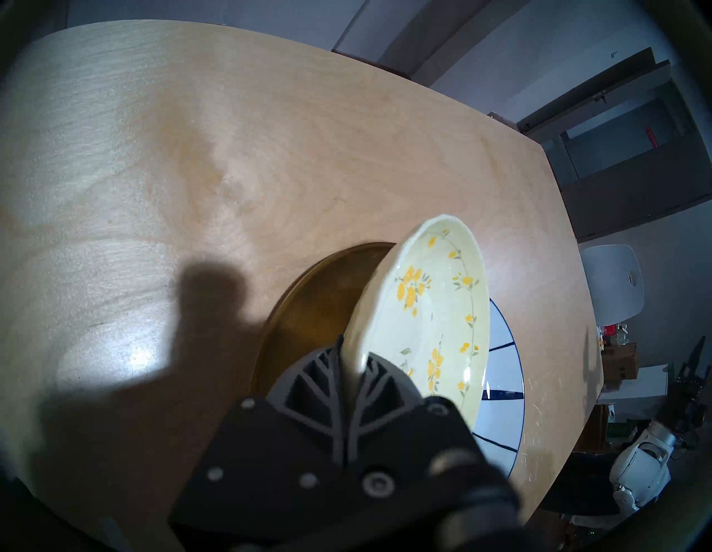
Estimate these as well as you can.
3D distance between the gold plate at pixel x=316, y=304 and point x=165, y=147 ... 138 millimeters
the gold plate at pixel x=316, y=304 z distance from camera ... 176 millimeters
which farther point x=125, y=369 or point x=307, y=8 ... Point x=307, y=8
